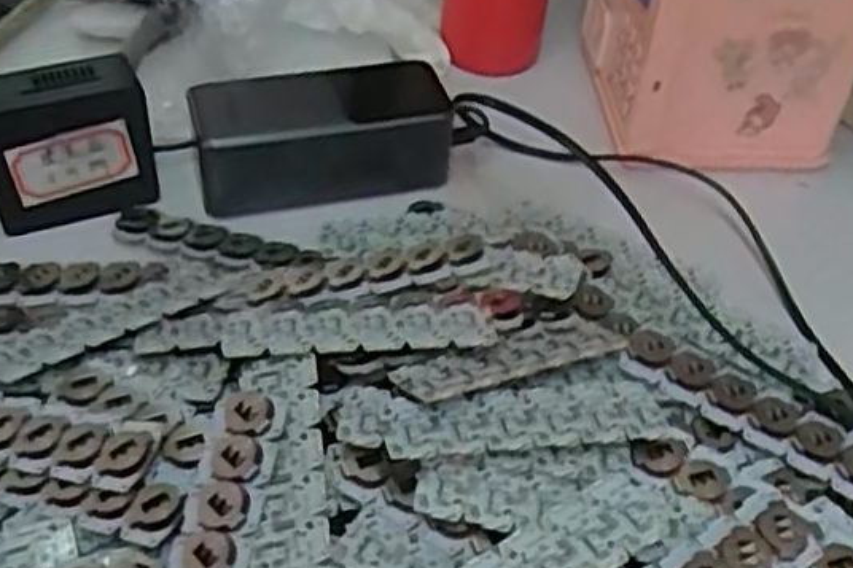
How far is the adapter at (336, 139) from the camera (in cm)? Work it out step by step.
Edges: (196, 153), (453, 118)
Physical span ~ 13.4 cm
Apparent span = sqrt((453 - 196)**2 + (153 - 118)**2) = 259 px
Focal length ~ 1020 px
Depth = focal length * physical span / apparent span = 1020 * 13.4 / 259 = 52.8 cm
